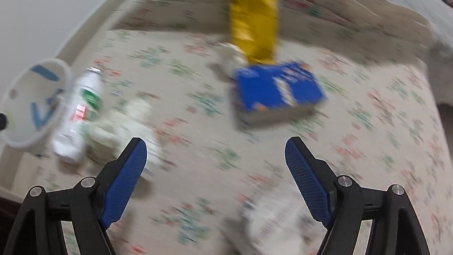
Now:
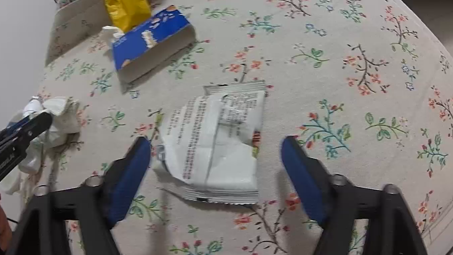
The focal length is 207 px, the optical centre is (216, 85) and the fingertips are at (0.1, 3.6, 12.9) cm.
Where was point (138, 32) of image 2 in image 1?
[270, 75]
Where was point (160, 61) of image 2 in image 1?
[283, 116]
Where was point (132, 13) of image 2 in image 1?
[260, 44]
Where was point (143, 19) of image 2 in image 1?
[267, 56]
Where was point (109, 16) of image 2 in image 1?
[230, 29]
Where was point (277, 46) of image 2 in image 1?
[369, 144]
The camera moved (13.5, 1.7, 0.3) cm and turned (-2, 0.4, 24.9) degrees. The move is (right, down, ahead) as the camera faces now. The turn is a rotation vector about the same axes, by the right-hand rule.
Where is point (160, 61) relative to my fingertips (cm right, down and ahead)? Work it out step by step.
Match in image 1: (283, 116)
Lens distortion: small
Corrected for the turn = (283, 116) rotated by (2, -0.4, -24.9) degrees = (287, 78)
Shift in x = 287 - 160 = 127 px
Pixels from centre = 287 - 216 = 71 px
Depth = (focal length * move right - pixels from centre * move ahead) / shift = (207 * 13.5 - 71 * 0.3) / 127 = (2794.5 - 21.3) / 127 = 2773.2 / 127 = 21.8 cm
Right of the camera = (x - centre x) * depth / focal length = (160 - 216) * 21.8 / 207 = -5.9 cm
Down from the camera = (y - centre y) * depth / focal length = (61 - 85) * 21.8 / 207 = -2.5 cm
Offset = (right, down, depth) - fingertips = (-5.9, -2.5, 21.8) - (0.1, 3.6, 12.9) = (-6.0, -6.1, 8.9) cm
Would closing now pinch that exact spot? no
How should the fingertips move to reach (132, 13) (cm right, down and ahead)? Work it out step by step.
Match in image 1: (260, 44)
Lens distortion: too large to triangulate
Depth ~ 24.4 cm
Right of the camera ~ -11.0 cm
Down from the camera ~ -9.5 cm
Offset = (right, down, depth) - fingertips = (-11.0, -9.5, 24.4) - (0.1, 3.6, 12.9) = (-11.1, -13.1, 11.5) cm
Would closing now pinch that exact spot? no
